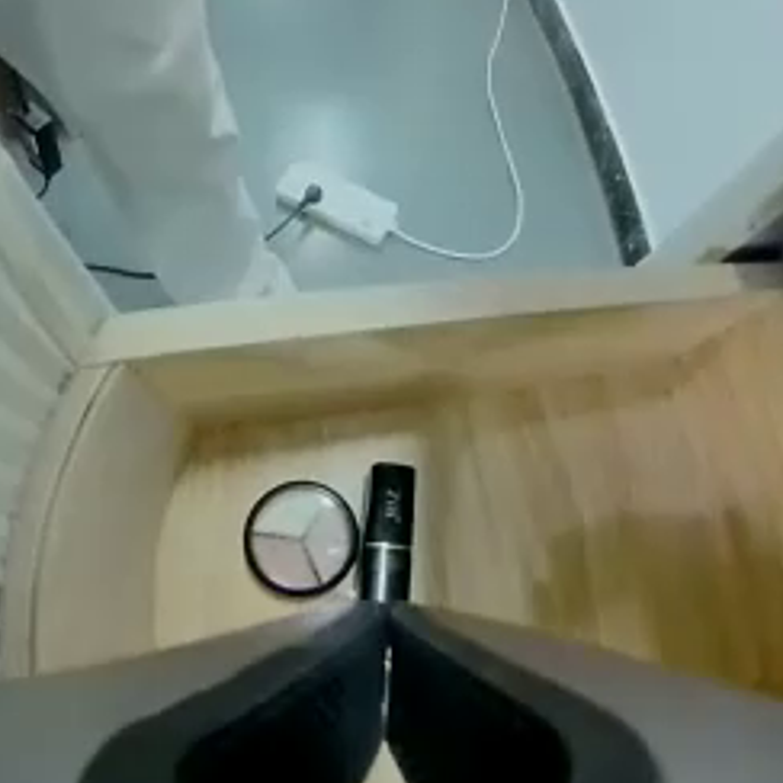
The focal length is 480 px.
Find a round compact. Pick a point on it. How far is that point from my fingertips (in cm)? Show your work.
Where the fingertips would meet: at (360, 598), depth ≈ 10.7 cm
Round compact: at (300, 543), depth ≈ 21.1 cm
Forward = object depth - fingertip depth = 21.1 - 10.7 = 10.4 cm
Right of the fingertips ≈ -3.4 cm
Down from the fingertips ≈ 2.6 cm
Distance = sqrt(forward^2 + right^2 + down^2) = sqrt(10.4^2 + (-3.4)^2 + 2.6^2) = 11.2 cm
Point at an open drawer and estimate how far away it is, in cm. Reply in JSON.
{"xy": [636, 482], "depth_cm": 24.3}
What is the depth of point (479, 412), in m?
0.246
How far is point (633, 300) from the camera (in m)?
0.164
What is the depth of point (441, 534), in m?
0.223
